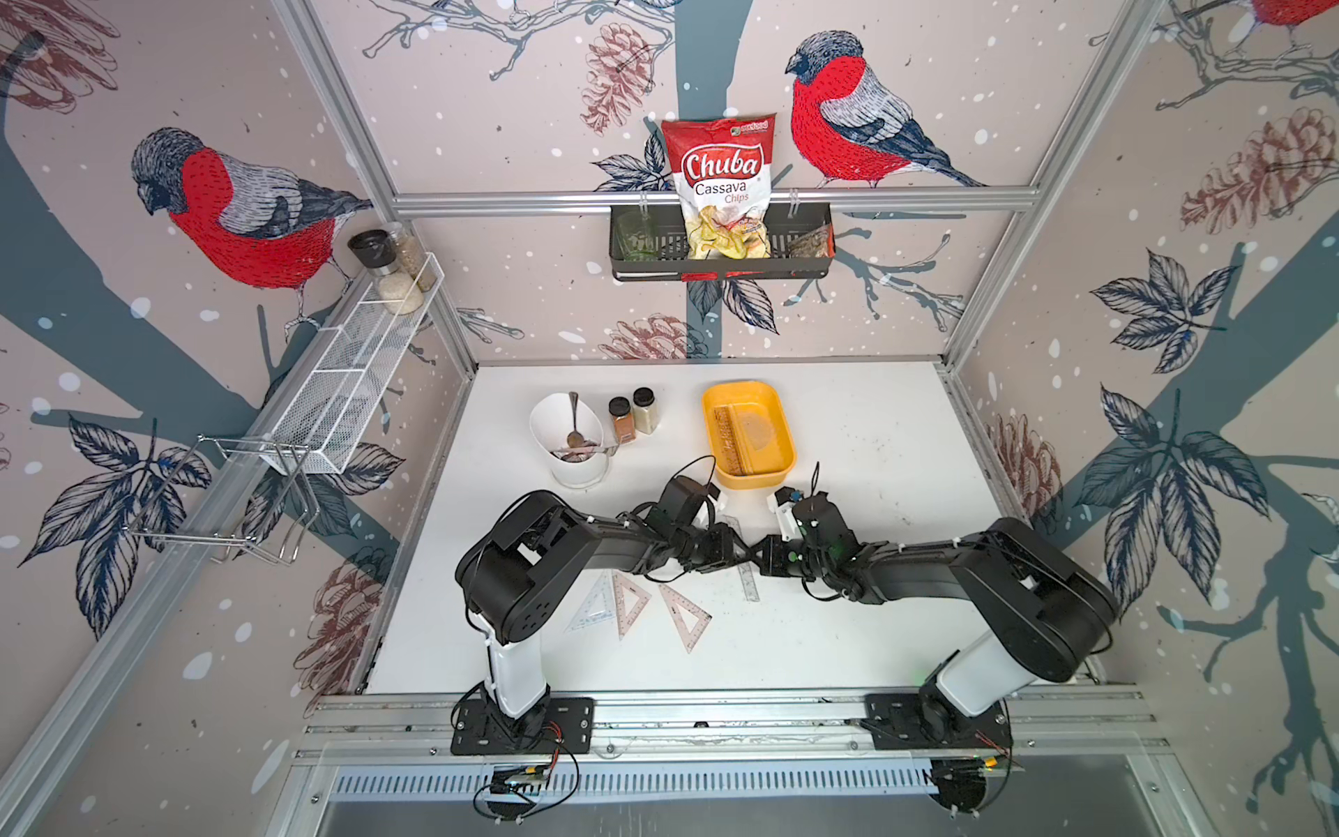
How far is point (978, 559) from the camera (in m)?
0.494
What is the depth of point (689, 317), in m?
1.203
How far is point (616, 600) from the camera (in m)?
0.870
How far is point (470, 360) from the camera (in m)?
1.252
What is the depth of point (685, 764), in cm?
72.1
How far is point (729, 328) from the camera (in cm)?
122.2
